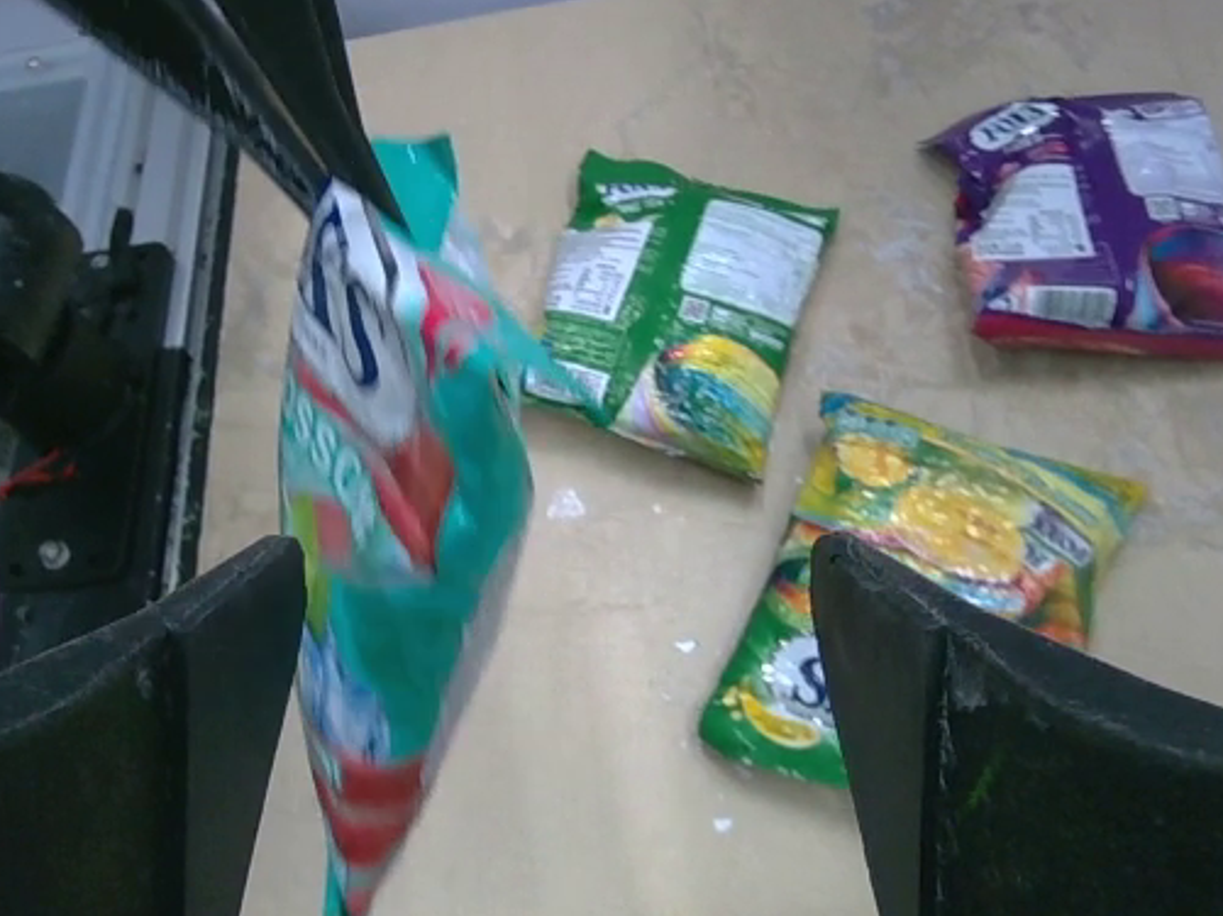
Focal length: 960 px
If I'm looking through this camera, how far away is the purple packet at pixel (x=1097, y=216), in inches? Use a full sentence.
Seen from the camera, the purple packet at pixel (x=1097, y=216) lies at a depth of 16.9 in.
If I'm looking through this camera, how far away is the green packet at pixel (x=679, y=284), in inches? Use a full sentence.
Seen from the camera, the green packet at pixel (x=679, y=284) lies at a depth of 17.6 in.
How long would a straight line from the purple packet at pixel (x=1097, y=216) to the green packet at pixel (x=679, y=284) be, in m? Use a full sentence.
From the purple packet at pixel (x=1097, y=216) to the green packet at pixel (x=679, y=284) it is 0.190 m.
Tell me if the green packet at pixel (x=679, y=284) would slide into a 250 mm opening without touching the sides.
Yes
